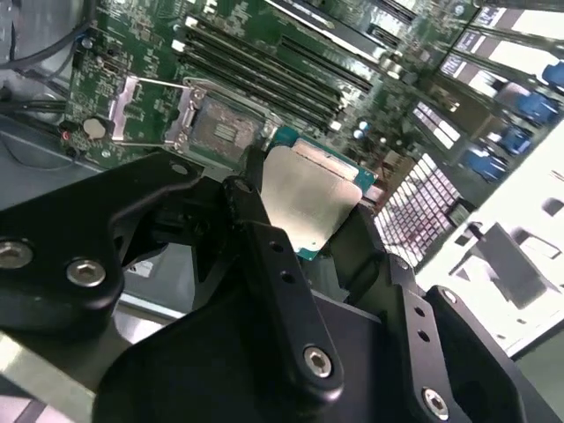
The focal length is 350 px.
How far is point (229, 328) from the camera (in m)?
0.07
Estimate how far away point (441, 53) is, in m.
0.30
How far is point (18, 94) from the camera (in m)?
0.33
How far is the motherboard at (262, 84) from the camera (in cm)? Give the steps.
Real size ≈ 31.3 cm
Opposite edges: (70, 84), (417, 84)
Size in pixels = 417 - 70 = 347 px
Distance from the camera = focal length · real size / size in pixels = 350 · 31.3 / 347 = 31.6 cm
